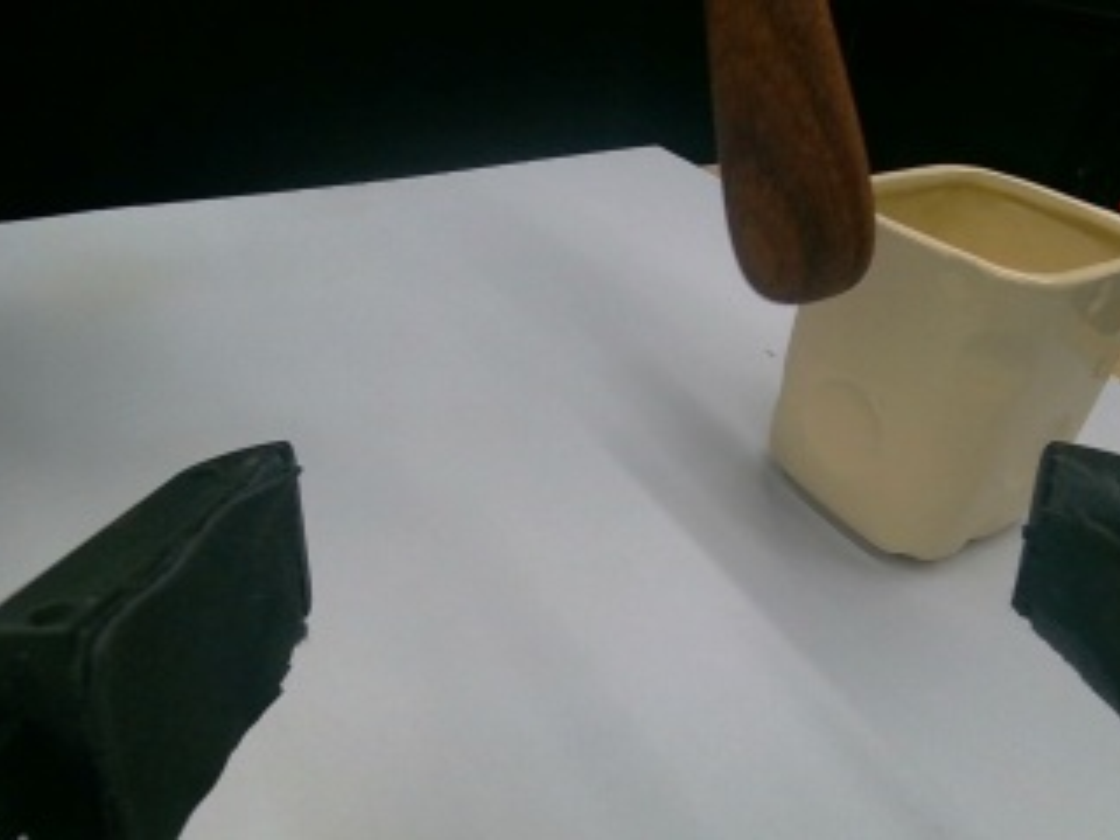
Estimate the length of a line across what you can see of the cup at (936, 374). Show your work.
True size ≈ 13.0 cm
Endpoints: (854, 525), (1039, 187)
Size in pixels = √((1039 − 854)² + (525 − 187)²) = 385 px
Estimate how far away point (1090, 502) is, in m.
0.08
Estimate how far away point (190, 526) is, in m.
0.07
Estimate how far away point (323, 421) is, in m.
0.31
